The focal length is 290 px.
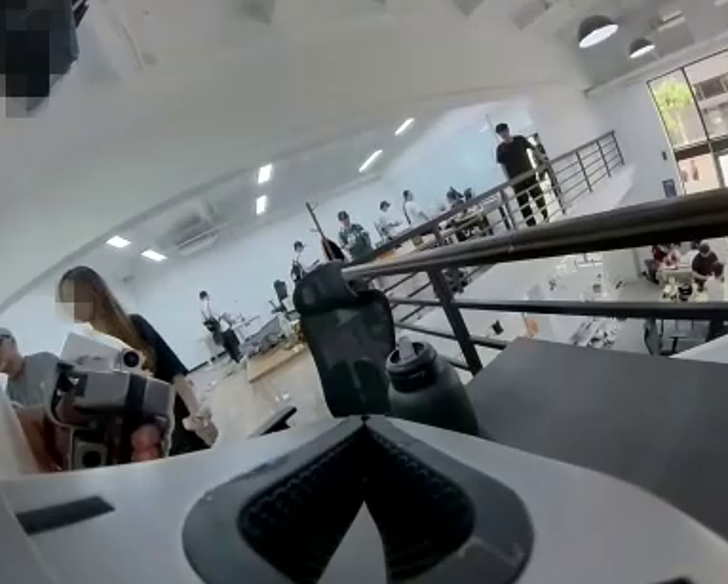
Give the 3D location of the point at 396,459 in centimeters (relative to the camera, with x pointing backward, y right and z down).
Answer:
(-8.9, 1.1, 5.6)

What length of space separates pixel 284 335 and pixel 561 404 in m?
1.72

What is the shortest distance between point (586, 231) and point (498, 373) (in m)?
0.37

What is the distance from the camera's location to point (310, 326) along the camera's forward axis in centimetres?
120.0

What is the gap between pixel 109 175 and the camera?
1.78 metres

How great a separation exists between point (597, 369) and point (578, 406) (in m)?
0.10

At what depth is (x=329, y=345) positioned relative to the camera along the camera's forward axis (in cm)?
115.5

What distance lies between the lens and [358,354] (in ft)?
3.51

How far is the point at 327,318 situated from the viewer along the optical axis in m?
1.12

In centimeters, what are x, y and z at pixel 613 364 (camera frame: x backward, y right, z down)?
(-45.1, 48.6, 14.5)

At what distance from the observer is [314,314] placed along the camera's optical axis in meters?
1.16

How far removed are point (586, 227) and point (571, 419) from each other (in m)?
0.37

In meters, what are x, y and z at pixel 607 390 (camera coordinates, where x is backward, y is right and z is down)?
(-0.411, 0.436, 0.181)

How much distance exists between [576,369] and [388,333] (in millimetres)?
595

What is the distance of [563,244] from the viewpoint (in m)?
0.55

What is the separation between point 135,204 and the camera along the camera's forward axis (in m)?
1.90

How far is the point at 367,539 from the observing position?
39.4 cm
